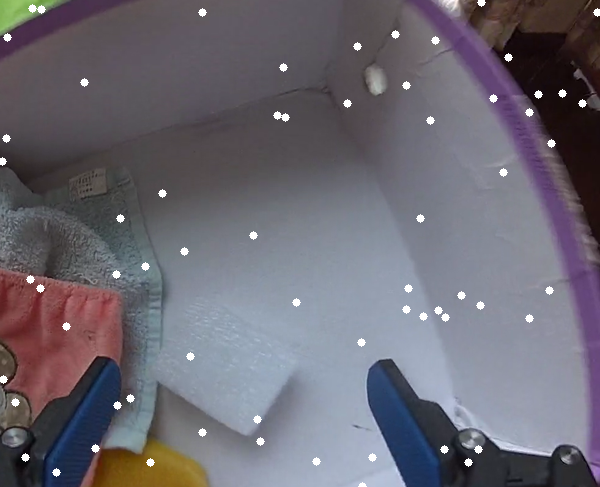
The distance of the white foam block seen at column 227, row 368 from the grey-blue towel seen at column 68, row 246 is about four inches.
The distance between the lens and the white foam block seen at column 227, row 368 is seven inches.
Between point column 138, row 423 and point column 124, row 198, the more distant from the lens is point column 124, row 198.
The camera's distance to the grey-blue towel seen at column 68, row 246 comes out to seven inches.
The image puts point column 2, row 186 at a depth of six inches.
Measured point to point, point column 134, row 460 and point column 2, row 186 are six inches apart.
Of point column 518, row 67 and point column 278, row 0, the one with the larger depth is point column 518, row 67.
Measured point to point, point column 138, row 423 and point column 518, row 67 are fifty-five inches apart.
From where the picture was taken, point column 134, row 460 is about six inches away.
